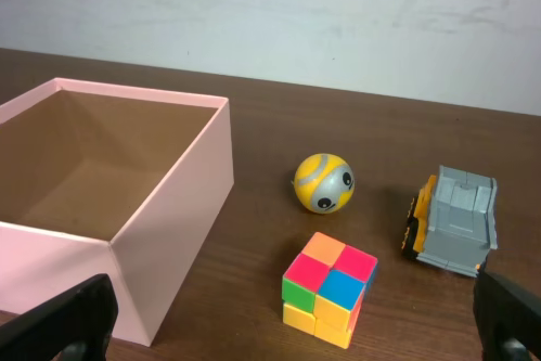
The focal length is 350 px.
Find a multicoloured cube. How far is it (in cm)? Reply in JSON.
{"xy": [331, 288], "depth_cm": 22.7}
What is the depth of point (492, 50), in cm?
52.2
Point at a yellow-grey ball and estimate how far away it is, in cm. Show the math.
Location: (323, 182)
Edge pixels: (293, 183), (355, 183)
Apparent size = 355 - 293 = 62 px
True size: about 5.8 cm
Depth = focal length * true size / apparent size = 350 * 5.8 / 62 = 32.7 cm
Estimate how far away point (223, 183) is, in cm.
35.3
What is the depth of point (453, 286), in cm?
29.0
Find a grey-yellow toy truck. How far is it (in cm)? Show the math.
Location: (453, 220)
Edge pixels: (443, 269), (467, 172)
Apparent size = sqrt((467 - 443)^2 + (269 - 172)^2) = 100 px
True size: about 8.1 cm
Depth = focal length * true size / apparent size = 350 * 8.1 / 100 = 28.4 cm
